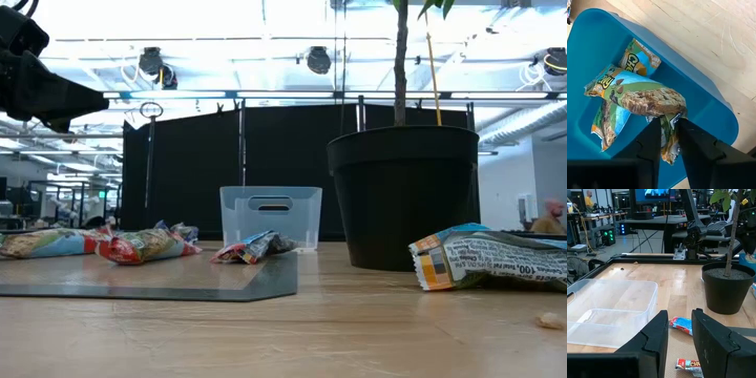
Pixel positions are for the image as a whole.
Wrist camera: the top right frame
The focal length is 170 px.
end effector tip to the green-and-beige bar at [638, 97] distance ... 0.027 metres
